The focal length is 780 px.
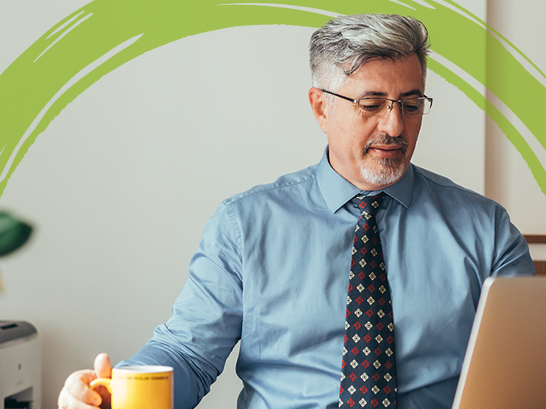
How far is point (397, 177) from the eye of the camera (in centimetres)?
189

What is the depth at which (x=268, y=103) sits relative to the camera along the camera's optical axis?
2924mm

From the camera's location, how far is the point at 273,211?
6.26 feet

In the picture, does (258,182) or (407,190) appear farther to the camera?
(258,182)

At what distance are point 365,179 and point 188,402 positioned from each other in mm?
680

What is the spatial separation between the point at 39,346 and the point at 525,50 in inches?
83.6

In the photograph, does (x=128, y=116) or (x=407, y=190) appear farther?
(x=128, y=116)

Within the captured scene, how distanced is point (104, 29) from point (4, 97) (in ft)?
1.47

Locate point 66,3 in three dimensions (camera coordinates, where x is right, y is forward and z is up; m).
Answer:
(-0.76, 2.97, 0.74)

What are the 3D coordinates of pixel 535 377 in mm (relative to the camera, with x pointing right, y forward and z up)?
(310, 901, -204)

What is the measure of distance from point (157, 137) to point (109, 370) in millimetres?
1776

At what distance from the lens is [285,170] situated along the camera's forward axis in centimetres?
291

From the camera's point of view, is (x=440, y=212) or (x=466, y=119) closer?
(x=440, y=212)

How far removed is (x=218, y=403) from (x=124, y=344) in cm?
41

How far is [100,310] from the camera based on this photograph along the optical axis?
9.62 feet

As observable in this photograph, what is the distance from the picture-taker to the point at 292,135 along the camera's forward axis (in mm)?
2905

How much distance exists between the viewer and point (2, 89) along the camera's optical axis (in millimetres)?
2963

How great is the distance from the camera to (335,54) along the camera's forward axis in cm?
194

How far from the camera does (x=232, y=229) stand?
1896mm

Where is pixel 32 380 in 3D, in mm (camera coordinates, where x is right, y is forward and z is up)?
(-856, 2817, -629)

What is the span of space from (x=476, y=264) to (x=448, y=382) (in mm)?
304
